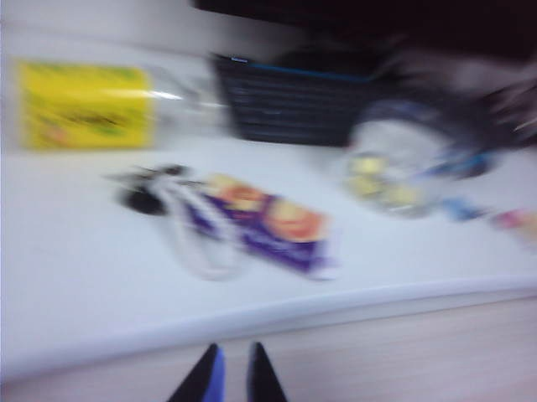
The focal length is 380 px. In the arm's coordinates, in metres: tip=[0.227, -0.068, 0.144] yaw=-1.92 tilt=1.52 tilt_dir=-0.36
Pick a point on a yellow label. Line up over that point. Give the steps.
Yellow label: pixel (77, 105)
Going straight down, the gripper lands: below the picture
Gap right in the picture ≈ -0.126 m
Gap up in the picture ≈ 0.198 m
Picture right, in the arm's axes = (cos(yaw), sin(yaw)) = (cos(-1.92), sin(-1.92)) = (-0.342, -0.940)
Picture up, in the arm's axes = (-sin(yaw), cos(yaw)) = (0.940, -0.342)
Move = gap right · picture right + gap up · picture up = -0.126 · (-0.342, -0.940) + 0.198 · (0.940, -0.342) = (0.229, 0.051) m
New position = tip + move = (0.227, -0.068) + (0.229, 0.051) = (0.456, -0.017) m
Length of the move = √(0.229² + 0.051²) = 0.235 m
Lined up already (within 0.02 m)? 0.235 ≥ 0.02, so no
